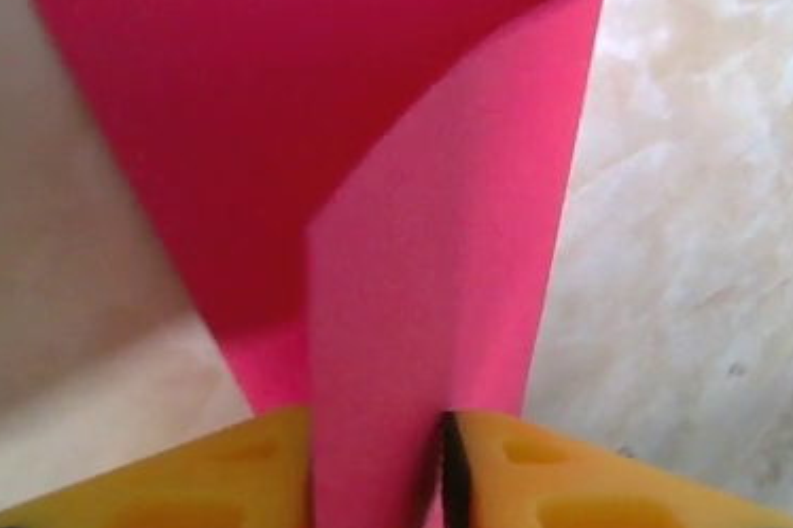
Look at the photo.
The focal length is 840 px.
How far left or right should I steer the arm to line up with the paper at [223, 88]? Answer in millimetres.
Left: 18 mm.
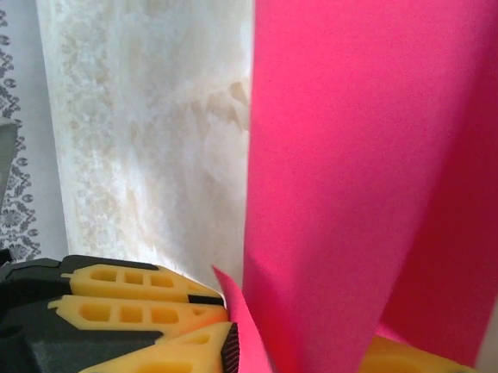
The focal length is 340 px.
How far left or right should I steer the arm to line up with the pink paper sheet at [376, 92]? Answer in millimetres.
Right: 24 mm.
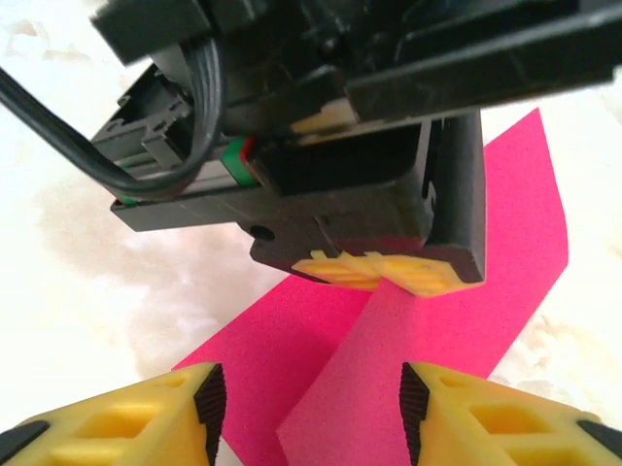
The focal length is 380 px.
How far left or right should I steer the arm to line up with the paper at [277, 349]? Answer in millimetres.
Left: 15 mm.
